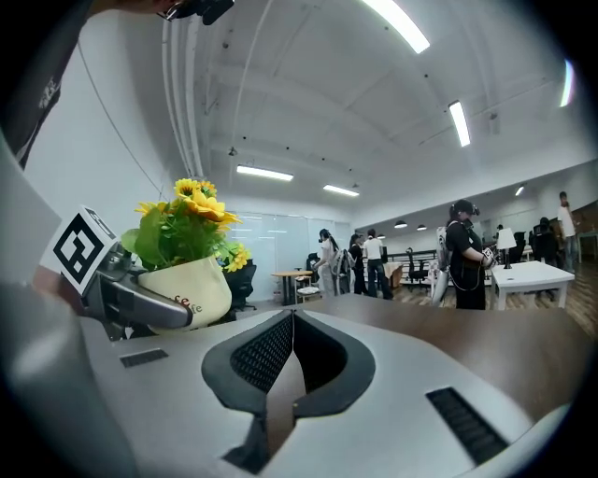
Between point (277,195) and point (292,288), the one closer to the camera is point (292,288).
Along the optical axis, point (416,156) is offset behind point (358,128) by 52 cm.
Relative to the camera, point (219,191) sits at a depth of 314 cm.
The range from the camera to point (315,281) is 358 cm.
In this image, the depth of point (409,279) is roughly 335 cm.
